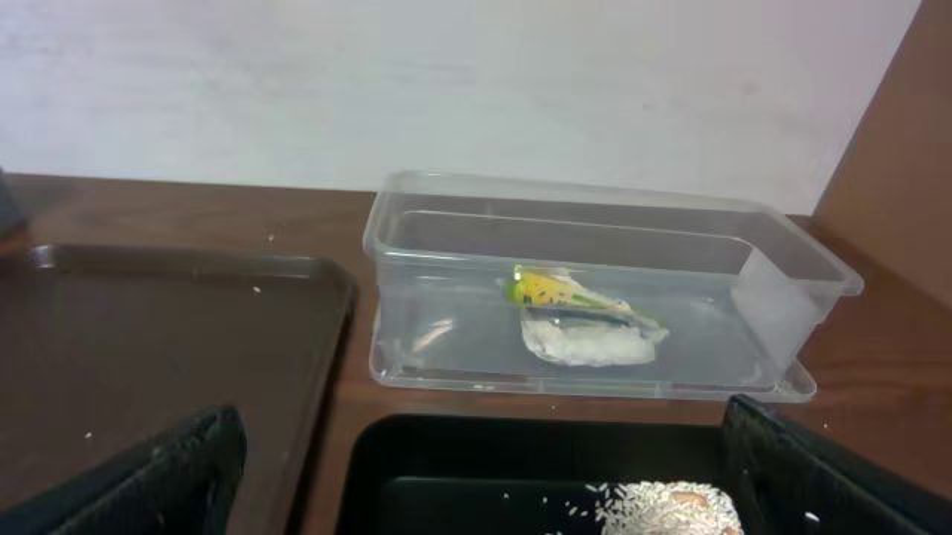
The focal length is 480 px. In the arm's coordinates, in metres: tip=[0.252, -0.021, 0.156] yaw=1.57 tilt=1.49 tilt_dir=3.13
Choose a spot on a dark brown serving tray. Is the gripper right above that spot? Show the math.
Dark brown serving tray: pixel (153, 333)
Spot straight below the gripper: below the image
Error right in the image ~ -0.224 m
Error up in the image ~ 0.214 m
Image right, in the arm's axes = (cos(yaw), sin(yaw)) = (cos(1.57), sin(1.57)) = (0.001, 1.000)
Image up, in the arm's axes = (-sin(yaw), cos(yaw)) = (-1.000, 0.001)
Move = error right * image right + error up * image up = -0.224 * (0.001, 1.000) + 0.214 * (-1.000, 0.001) = (-0.214, -0.224) m
Goal = tip + move = (0.252, -0.021) + (-0.214, -0.224) = (0.038, -0.245) m
Length of the move = sqrt((-0.214)**2 + (-0.224)**2) = 0.310 m
Lined up (within 0.02 m)? 0.310 >= 0.02, so no
